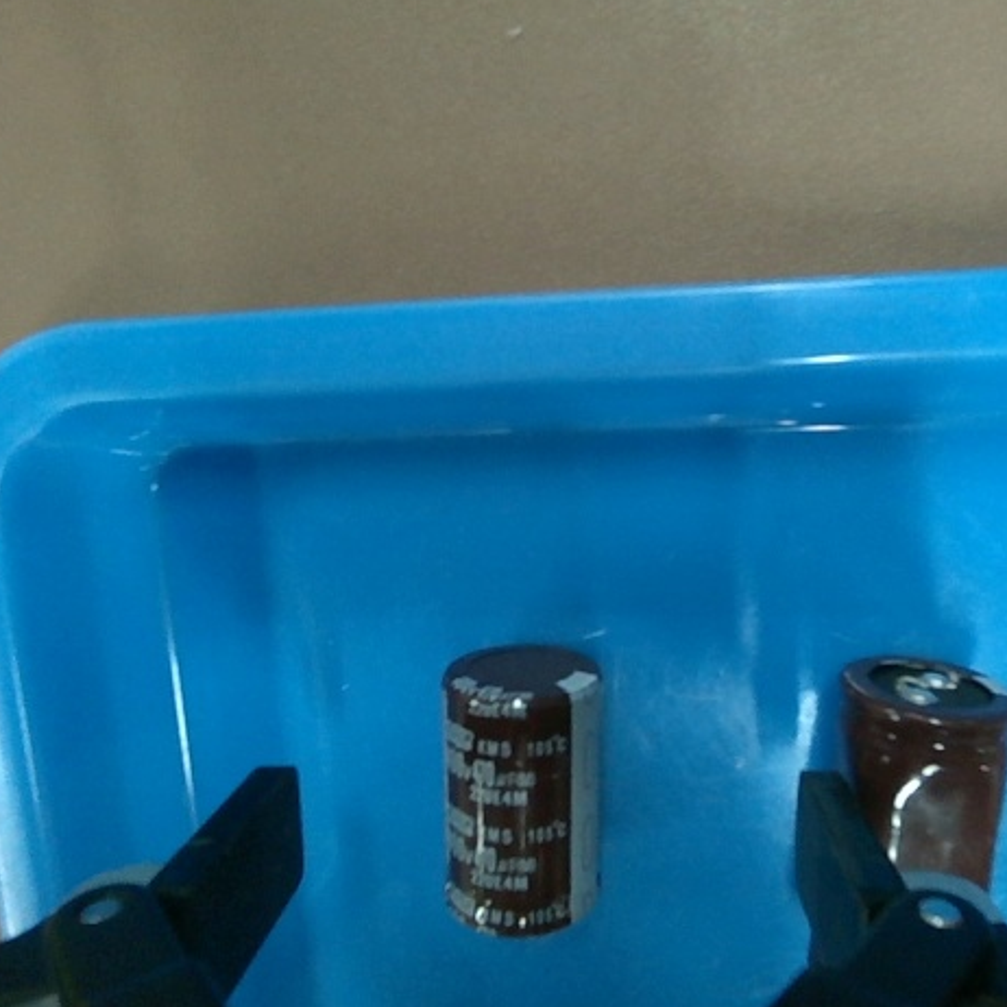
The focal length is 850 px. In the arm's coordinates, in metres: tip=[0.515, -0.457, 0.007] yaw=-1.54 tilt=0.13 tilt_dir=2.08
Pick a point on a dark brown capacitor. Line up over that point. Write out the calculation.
Dark brown capacitor: at (927, 726)
Going straight down, the gripper lands at: (549, 817)
Error right in the picture ≈ 0.068 m
Error up in the picture ≈ 0.026 m
Picture right, in the arm's axes = (cos(yaw), sin(yaw)) = (cos(-1.54), sin(-1.54)) = (0.031, -1.000)
Picture up, in the arm's axes = (-sin(yaw), cos(yaw)) = (1.000, 0.031)
Move = error right × picture right + error up × picture up = 0.068 × (0.031, -1.000) + 0.026 × (1.000, 0.031) = (0.028, -0.067) m
Target = tip + move = (0.515, -0.457) + (0.028, -0.067) = (0.543, -0.524) m
Distance to move = √(0.028² + (-0.067)²) = 0.073 m
Lined up to begin with (within 0.02 m)? 0.073 ≥ 0.02, so no
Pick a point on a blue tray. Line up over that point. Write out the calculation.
Blue tray: at (229, 537)
Going straight down, the gripper lands at: (549, 817)
Error right in the picture ≈ -0.068 m
Error up in the picture ≈ 0.053 m
Picture right, in the arm's axes = (cos(yaw), sin(yaw)) = (cos(-1.54), sin(-1.54)) = (0.031, -1.000)
Picture up, in the arm's axes = (-sin(yaw), cos(yaw)) = (1.000, 0.031)
Move = error right × picture right + error up × picture up = -0.068 × (0.031, -1.000) + 0.053 × (1.000, 0.031) = (0.051, 0.070) m
Target = tip + move = (0.515, -0.457) + (0.051, 0.070) = (0.566, -0.387) m
Distance to move = √(0.051² + 0.070²) = 0.087 m
Lined up to begin with (within 0.02 m)? 0.087 ≥ 0.02, so no
